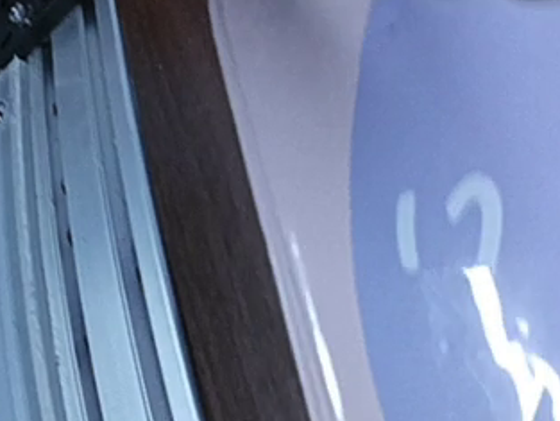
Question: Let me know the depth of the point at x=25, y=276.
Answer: 0.214 meters.

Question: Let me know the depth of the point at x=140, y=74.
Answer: 0.208 meters.

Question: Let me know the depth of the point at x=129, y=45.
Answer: 0.217 meters.

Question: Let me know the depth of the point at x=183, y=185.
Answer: 0.181 meters.

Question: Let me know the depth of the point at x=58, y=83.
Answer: 0.240 meters.

